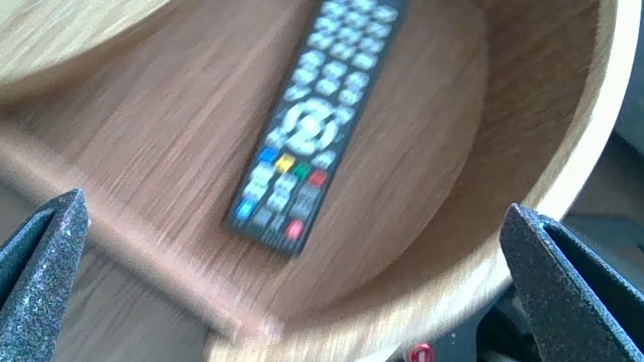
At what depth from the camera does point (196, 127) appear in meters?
0.327

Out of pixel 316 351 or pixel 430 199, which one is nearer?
pixel 316 351

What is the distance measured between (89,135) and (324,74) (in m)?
0.143

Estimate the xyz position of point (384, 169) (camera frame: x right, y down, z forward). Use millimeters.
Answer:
(37, -7, 351)

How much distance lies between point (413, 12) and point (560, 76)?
0.108 meters

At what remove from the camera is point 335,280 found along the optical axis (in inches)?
12.99

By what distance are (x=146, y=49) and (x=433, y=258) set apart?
0.684 feet

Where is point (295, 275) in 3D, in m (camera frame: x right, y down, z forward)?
(-0.017, 0.057, 0.325)

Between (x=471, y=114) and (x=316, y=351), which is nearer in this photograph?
(x=316, y=351)

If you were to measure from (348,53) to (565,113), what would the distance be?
0.405ft

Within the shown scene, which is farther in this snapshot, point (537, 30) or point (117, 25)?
point (537, 30)

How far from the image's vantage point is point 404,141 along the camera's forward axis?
357 millimetres

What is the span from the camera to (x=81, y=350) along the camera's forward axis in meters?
0.752

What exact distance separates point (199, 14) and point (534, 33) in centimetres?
19.8

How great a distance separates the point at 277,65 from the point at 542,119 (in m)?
0.155

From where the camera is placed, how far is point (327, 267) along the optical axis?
0.330 metres

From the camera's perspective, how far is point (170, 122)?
324 millimetres

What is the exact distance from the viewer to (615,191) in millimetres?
923

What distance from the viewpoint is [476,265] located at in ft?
0.785

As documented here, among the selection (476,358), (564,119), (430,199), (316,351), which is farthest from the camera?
(476,358)

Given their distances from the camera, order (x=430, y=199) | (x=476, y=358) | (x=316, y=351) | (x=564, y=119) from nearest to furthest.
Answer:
(x=316, y=351) < (x=564, y=119) < (x=430, y=199) < (x=476, y=358)

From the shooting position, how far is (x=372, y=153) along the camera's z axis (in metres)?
0.351

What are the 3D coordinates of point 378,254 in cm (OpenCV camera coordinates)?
(3.3, 4.5, 33.9)
